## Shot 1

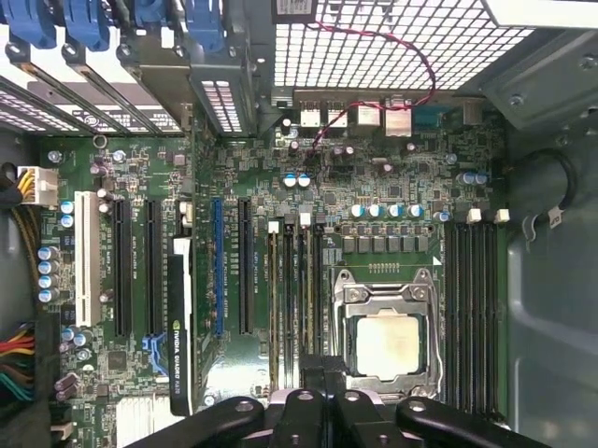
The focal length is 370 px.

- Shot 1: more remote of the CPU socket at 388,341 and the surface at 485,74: the CPU socket at 388,341
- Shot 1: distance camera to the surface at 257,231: 25 centimeters
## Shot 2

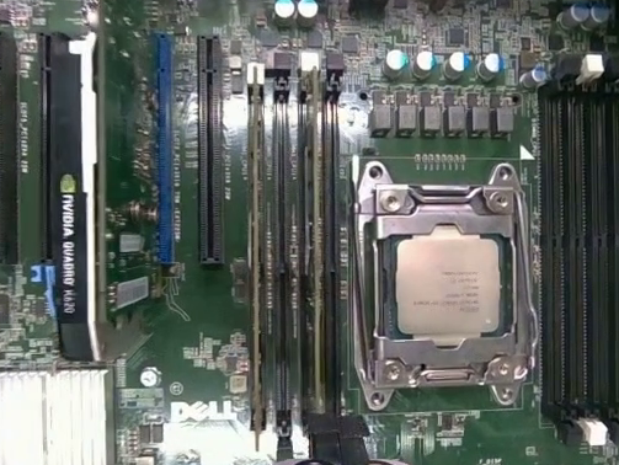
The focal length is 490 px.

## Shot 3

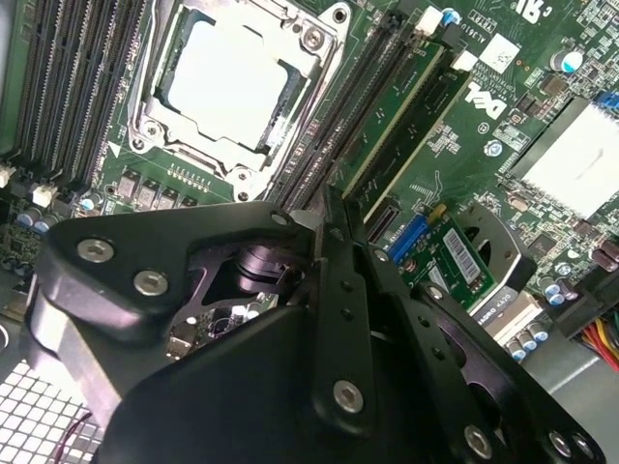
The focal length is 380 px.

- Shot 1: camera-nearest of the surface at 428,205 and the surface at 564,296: the surface at 564,296
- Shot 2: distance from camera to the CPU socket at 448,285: 20 centimeters
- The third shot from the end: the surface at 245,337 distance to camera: 25 centimeters
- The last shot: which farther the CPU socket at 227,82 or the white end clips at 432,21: the CPU socket
